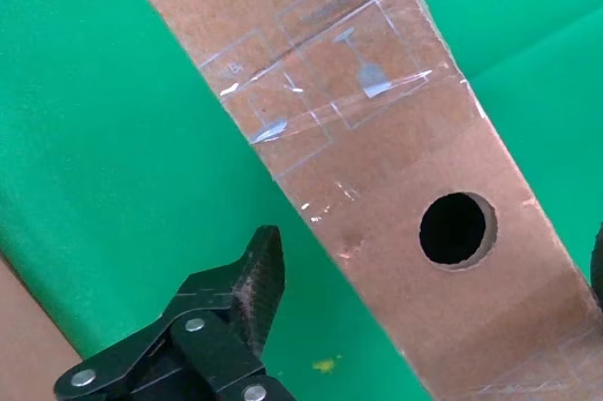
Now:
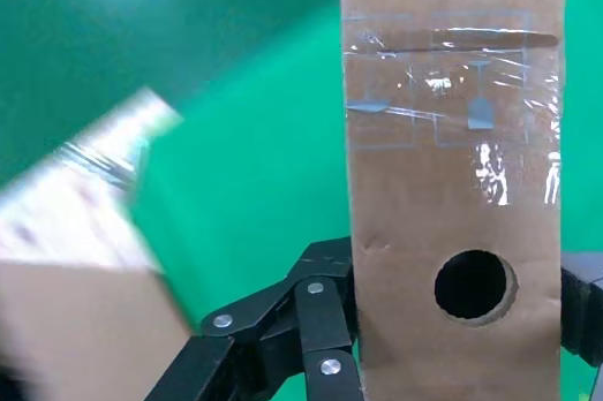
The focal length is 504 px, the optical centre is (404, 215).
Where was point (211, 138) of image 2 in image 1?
out of view
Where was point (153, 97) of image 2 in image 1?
out of view
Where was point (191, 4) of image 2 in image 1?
out of view
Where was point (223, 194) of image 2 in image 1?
out of view
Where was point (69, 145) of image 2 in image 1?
out of view
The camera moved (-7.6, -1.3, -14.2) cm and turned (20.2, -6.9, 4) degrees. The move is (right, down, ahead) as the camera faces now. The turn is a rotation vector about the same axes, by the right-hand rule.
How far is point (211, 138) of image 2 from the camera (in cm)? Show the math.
In image 1: out of view, so can't triangulate
Depth ≈ 50.1 cm
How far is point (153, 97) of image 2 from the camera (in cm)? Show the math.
In image 1: out of view, so can't triangulate
Depth ≈ 50.5 cm
